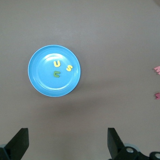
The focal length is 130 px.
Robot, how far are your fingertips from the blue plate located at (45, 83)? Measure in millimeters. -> 385 mm
